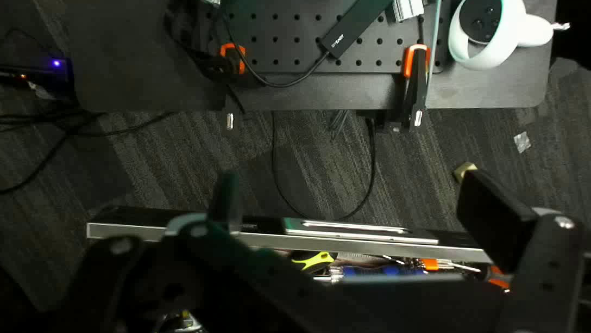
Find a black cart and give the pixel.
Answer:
(313, 89)

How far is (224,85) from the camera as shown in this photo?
520mm

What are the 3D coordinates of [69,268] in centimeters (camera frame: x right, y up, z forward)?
(-79.8, -36.0, 139.5)

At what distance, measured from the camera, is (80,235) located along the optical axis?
1.37 m

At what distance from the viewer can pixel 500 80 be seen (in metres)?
0.55

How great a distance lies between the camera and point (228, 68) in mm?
478

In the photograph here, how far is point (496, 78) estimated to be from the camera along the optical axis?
0.55 metres

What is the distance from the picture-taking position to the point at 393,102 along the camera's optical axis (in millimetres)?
535

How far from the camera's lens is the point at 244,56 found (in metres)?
0.48

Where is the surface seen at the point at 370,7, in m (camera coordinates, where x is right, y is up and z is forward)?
(0.089, 0.190, 0.483)

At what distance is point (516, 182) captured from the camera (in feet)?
4.79
